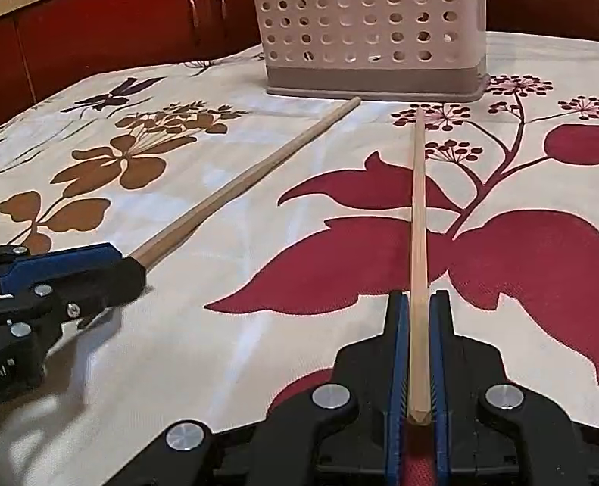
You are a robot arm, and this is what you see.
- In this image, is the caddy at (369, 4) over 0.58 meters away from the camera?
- No.
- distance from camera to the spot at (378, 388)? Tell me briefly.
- The depth at the spot at (378, 388) is 0.087 meters.
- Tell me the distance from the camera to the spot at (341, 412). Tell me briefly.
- The spot at (341, 412) is at a depth of 0.079 meters.
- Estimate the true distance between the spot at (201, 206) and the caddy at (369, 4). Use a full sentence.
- Measured in 3D, the distance from the spot at (201, 206) to the caddy at (369, 4) is 0.186 meters.
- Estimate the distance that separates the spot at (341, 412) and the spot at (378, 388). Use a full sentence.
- Taking depth into account, the spot at (341, 412) and the spot at (378, 388) are 0.011 meters apart.
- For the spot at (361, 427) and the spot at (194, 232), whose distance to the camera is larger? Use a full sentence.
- Depth comparison of the spot at (361, 427) and the spot at (194, 232): the farther is the spot at (194, 232).
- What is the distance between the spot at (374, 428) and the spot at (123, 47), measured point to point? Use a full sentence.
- Measured point to point, the spot at (374, 428) and the spot at (123, 47) are 0.953 meters apart.
